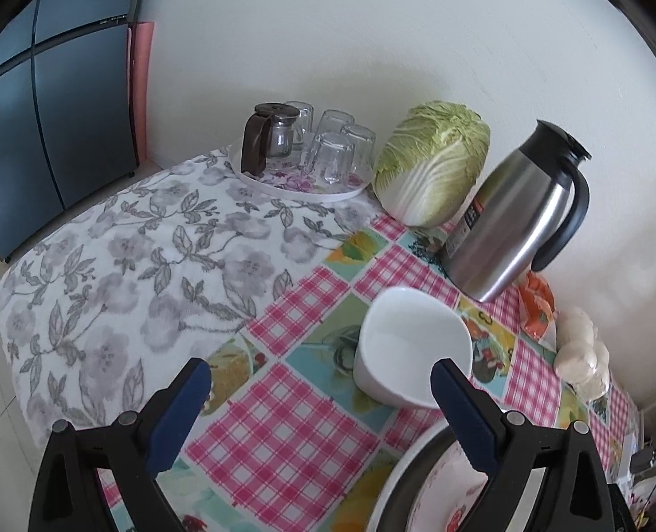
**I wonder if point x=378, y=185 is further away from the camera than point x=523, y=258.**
yep

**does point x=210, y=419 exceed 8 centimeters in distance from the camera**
yep

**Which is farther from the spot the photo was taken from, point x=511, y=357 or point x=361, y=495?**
Probably point x=511, y=357.

